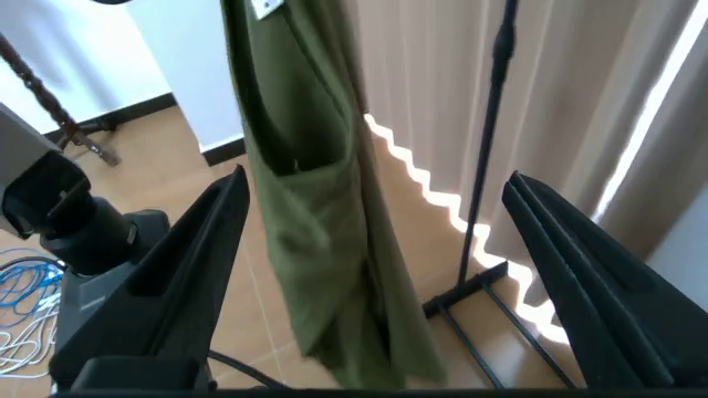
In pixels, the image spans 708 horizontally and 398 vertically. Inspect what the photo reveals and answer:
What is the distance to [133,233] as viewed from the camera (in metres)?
0.479

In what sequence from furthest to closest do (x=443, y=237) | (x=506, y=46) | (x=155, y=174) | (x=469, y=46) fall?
1. (x=155, y=174)
2. (x=443, y=237)
3. (x=469, y=46)
4. (x=506, y=46)

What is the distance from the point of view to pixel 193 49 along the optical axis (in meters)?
1.486

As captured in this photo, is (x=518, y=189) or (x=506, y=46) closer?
(x=518, y=189)

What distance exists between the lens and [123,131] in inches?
88.43

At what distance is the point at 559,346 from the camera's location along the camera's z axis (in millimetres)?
976

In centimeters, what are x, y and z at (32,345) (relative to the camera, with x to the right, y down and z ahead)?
(-111.0, 50.9, 122.8)

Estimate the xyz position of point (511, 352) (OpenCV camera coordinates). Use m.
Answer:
(0.445, 0.424, 0.985)

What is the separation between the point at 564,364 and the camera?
94.1 centimetres

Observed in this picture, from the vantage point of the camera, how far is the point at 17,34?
183.0cm

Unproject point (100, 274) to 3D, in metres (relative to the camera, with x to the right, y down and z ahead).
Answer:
(-0.321, 0.096, 0.451)

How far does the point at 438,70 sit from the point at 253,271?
0.921 m

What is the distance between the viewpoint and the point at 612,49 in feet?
1.830

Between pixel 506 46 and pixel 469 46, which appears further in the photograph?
pixel 469 46

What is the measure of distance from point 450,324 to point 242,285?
2.358 feet

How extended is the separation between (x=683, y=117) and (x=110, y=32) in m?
2.482

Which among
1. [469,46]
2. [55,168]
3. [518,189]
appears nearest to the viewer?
[518,189]

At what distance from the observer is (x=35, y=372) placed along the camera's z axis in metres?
1.163

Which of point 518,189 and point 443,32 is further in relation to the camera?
point 443,32

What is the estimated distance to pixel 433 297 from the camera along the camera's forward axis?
1.129 m

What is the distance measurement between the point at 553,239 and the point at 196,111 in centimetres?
179.3

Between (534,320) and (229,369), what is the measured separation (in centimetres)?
91.8

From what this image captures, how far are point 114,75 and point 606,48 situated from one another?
2.456m
